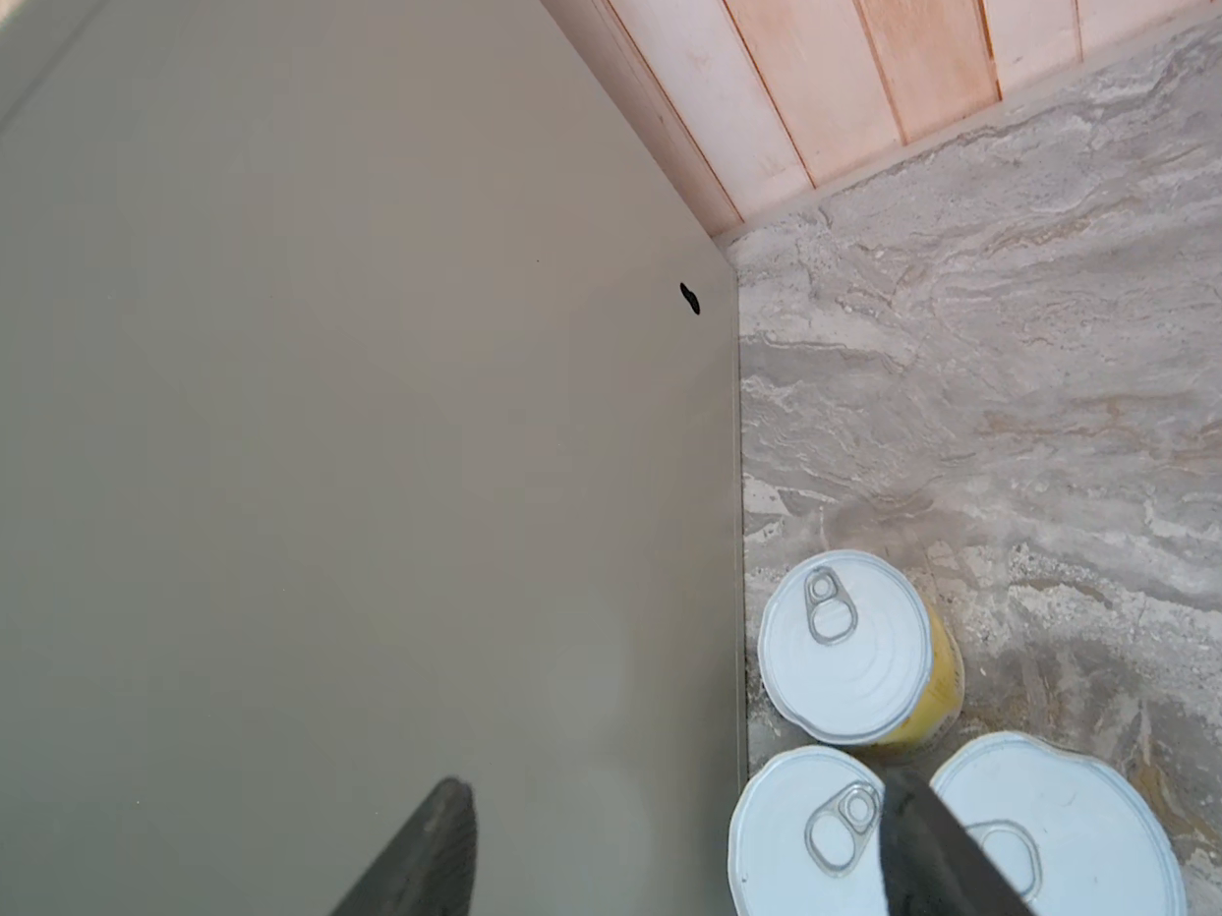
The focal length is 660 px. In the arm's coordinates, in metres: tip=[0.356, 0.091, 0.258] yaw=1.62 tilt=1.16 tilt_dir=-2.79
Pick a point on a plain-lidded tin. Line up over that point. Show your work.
Plain-lidded tin: at (861, 662)
Going straight down, the gripper lands at: (1003, 878)
Gap right in the picture ≈ -0.024 m
Gap up in the picture ≈ 0.069 m
Picture right, in the arm's axes = (cos(yaw), sin(yaw)) = (cos(1.62), sin(1.62)) = (-0.049, 0.999)
Picture up, in the arm's axes = (-sin(yaw), cos(yaw)) = (-0.999, -0.049)
Move = gap right * picture right + gap up * picture up = -0.024 * (-0.049, 0.999) + 0.069 * (-0.999, -0.049) = (-0.068, -0.027) m
Goal = tip + move = (0.356, 0.091) + (-0.068, -0.027) = (0.288, 0.064) m
Length of the move = sqrt((-0.068)^2 + (-0.027)^2) = 0.073 m
Lined up to begin with (within 0.02 m)? 0.073 >= 0.02, so no
